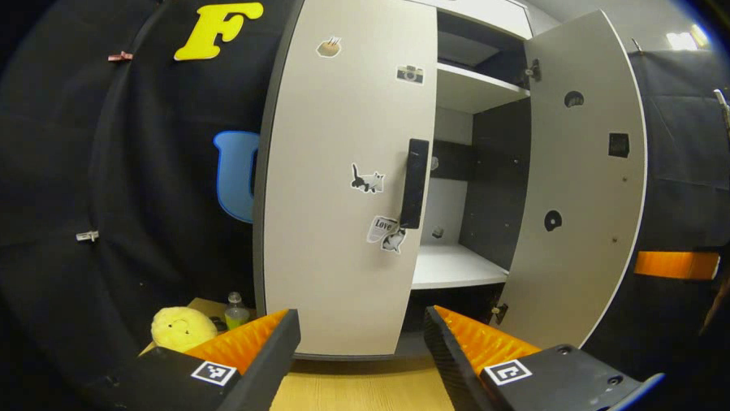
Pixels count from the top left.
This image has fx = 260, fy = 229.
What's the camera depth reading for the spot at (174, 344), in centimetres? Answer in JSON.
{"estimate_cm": 40.5}

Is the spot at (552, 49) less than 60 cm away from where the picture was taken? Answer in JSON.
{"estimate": true}

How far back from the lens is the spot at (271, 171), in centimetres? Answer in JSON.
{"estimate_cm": 37.3}

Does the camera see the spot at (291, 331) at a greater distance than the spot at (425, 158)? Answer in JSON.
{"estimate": false}

